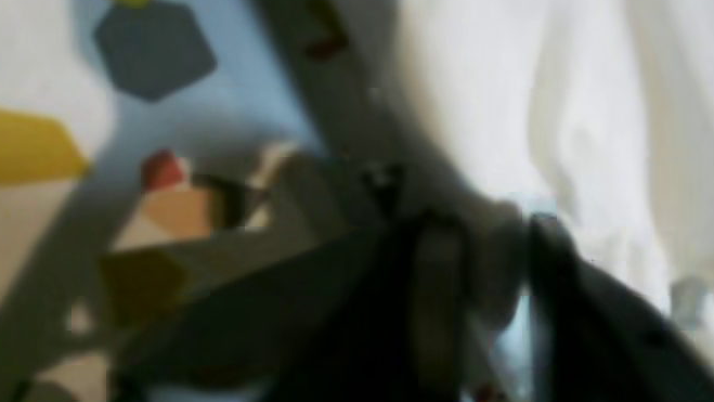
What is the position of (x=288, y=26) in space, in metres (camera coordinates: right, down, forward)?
(-0.010, -0.027, 0.100)

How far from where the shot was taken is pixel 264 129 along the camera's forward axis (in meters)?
0.103

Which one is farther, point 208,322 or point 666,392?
point 208,322

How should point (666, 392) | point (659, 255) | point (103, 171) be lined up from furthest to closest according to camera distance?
point (659, 255), point (103, 171), point (666, 392)

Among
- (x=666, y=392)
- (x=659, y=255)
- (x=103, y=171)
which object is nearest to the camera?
(x=666, y=392)

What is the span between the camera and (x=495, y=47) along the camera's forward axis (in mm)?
103

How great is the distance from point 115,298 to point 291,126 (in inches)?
1.51

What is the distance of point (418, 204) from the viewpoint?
0.350 ft

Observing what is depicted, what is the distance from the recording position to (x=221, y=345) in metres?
0.099

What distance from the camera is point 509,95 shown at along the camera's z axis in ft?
0.349

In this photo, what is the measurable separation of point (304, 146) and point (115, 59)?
0.029 m

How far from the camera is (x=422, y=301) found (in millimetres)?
86

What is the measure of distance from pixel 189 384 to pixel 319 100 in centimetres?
5.3

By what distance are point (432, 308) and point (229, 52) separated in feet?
0.160

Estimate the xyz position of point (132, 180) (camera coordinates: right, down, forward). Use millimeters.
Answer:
(-32, -2, 97)

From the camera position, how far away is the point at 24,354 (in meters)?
0.097

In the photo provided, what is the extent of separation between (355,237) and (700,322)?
9.6 centimetres

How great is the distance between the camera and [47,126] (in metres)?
0.091

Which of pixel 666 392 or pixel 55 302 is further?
pixel 55 302

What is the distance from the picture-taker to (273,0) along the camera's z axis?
98 millimetres

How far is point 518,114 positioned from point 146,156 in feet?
0.200

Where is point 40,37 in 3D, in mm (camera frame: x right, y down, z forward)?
(-39, -20, 88)
